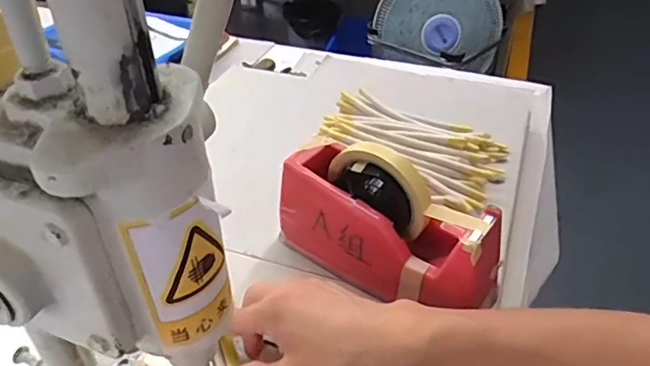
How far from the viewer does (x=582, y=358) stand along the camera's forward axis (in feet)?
1.195

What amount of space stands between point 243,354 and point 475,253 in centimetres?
20.0

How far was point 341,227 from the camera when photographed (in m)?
0.466

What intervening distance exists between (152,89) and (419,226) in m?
0.291

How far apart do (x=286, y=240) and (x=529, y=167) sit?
0.370 metres

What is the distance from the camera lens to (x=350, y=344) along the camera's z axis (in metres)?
0.368

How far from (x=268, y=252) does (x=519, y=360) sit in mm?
252

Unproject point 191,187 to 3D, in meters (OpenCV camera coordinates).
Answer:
(-0.057, 0.002, 0.235)

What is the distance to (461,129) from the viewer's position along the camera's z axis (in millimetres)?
648

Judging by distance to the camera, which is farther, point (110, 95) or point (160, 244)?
point (160, 244)

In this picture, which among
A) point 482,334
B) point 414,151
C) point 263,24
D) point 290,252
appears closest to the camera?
point 482,334

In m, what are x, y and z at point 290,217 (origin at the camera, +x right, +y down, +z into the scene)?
(-0.032, 0.032, 0.508)

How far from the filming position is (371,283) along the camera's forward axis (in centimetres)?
48.0

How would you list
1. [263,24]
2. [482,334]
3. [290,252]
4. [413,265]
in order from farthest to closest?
[263,24]
[290,252]
[413,265]
[482,334]

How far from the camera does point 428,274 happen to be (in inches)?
17.51

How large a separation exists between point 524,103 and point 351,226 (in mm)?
423

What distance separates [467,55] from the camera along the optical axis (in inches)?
63.06

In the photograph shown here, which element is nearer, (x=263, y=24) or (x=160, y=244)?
(x=160, y=244)

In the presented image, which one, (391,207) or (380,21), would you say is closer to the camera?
(391,207)

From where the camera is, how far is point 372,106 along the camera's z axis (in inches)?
26.71

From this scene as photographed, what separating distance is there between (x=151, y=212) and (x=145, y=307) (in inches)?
2.35

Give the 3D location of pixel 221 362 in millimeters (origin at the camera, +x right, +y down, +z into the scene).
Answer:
(-81, 140, 425)

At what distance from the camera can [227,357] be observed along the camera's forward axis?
43.1 cm
